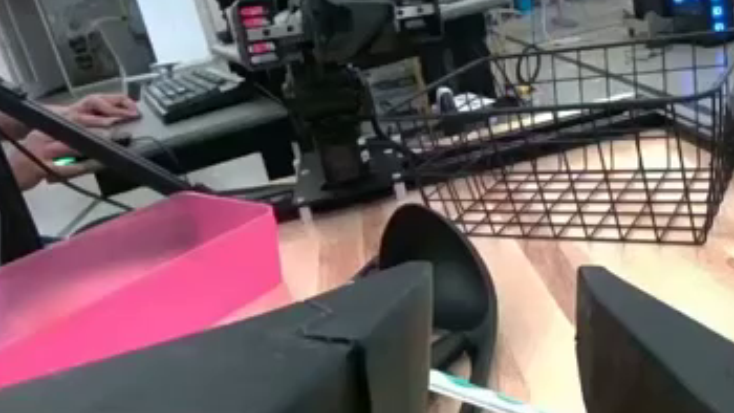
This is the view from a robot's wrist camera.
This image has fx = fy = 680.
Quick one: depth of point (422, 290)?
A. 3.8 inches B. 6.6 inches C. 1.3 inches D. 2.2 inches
A
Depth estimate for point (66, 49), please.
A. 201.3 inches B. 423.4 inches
A
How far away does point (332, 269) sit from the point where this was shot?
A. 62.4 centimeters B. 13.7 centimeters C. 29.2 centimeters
A
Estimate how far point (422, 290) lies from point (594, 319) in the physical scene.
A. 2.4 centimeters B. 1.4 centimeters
A
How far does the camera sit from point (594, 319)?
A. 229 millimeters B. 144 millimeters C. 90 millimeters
C
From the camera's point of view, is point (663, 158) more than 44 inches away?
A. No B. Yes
A
